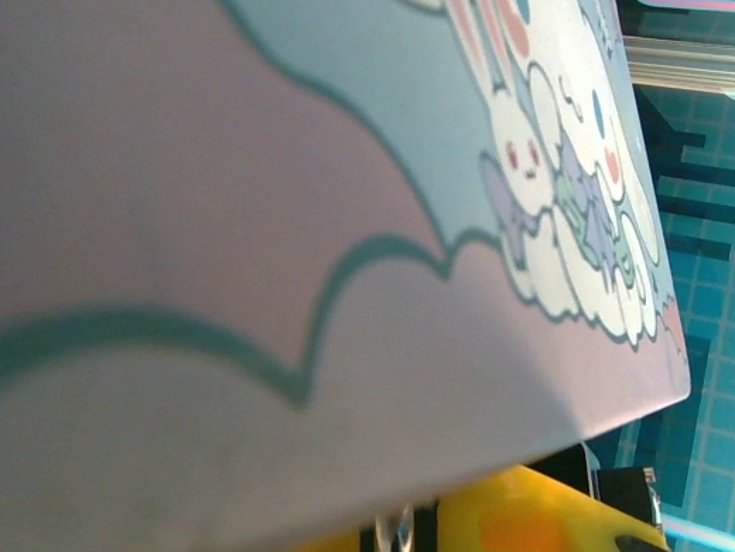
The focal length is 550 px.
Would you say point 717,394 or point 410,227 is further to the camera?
point 717,394

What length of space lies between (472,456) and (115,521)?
0.047 meters

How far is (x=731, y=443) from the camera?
1.780ft

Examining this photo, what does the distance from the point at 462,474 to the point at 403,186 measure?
0.133 ft

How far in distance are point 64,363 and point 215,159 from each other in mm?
24

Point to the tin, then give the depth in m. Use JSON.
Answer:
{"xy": [293, 213], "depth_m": 0.063}

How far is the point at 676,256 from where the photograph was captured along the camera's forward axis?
0.598 m

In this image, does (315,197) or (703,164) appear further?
(703,164)

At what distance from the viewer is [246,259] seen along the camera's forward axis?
0.187 ft

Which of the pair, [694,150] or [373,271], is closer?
[373,271]

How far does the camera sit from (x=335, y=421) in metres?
0.061

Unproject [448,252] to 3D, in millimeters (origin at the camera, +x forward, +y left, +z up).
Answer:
(84, -13, 4)

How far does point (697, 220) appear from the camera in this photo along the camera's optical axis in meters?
0.599

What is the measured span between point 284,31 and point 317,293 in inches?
1.27

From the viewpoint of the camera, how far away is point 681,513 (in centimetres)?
54.2

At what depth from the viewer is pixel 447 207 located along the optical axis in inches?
3.42

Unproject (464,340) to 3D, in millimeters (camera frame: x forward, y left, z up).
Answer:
(82, -15, -10)

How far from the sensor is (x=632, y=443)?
56.9 cm
